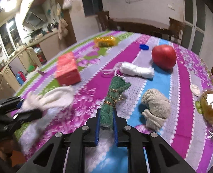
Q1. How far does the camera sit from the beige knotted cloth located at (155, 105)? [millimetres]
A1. 122 mm.

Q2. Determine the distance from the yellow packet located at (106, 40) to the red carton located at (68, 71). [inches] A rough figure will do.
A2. 10 in.

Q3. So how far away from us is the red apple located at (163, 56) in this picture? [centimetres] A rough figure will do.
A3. 20 cm.

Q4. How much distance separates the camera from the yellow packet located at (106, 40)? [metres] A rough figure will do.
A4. 0.37 m.

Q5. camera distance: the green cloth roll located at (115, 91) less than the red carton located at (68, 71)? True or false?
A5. True.

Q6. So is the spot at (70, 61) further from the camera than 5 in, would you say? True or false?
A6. True.

